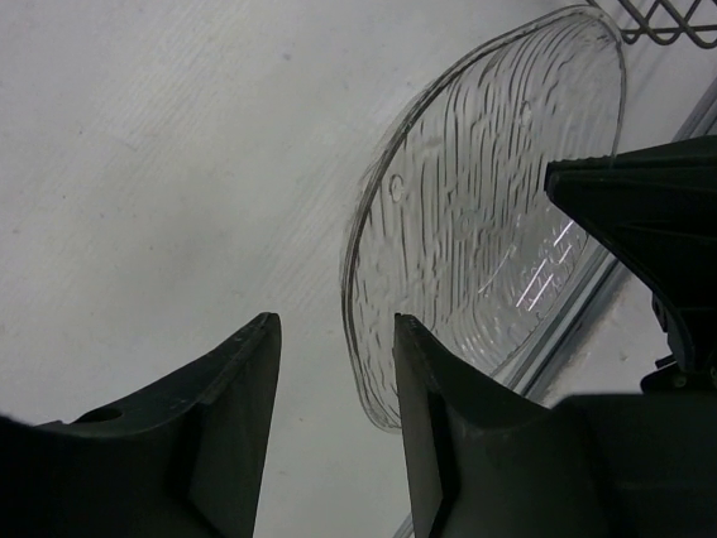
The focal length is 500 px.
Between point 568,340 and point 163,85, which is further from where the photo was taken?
point 568,340

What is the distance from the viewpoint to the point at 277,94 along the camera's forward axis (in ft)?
0.943

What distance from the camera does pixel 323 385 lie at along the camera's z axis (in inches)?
13.13

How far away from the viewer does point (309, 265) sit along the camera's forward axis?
31.4cm

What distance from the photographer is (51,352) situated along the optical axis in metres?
0.275

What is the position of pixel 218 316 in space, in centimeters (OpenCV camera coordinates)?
(-8.6, 2.9, 30.2)

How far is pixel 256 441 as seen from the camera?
0.111 meters

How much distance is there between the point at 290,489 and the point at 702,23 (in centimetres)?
46.0

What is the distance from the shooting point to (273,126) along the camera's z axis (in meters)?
0.290

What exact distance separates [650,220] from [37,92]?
0.298 metres

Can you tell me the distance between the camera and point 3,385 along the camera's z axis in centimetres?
27.1

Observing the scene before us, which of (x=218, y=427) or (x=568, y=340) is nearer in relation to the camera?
(x=218, y=427)

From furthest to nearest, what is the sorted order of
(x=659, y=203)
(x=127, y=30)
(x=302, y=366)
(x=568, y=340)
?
(x=568, y=340), (x=302, y=366), (x=127, y=30), (x=659, y=203)

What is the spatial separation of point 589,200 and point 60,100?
26.3cm

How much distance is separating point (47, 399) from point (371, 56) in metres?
0.278

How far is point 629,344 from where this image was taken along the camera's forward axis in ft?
1.335

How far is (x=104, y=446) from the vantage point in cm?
4.5

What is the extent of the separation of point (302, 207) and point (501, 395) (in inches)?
9.32

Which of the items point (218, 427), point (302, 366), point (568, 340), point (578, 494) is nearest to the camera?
point (578, 494)

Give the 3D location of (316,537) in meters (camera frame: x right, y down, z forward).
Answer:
(-0.030, 0.196, 0.356)

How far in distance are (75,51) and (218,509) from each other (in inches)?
10.23

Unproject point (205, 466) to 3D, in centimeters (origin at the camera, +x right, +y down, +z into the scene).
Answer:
(-2.3, 3.0, 7.3)

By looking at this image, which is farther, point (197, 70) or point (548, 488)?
point (197, 70)
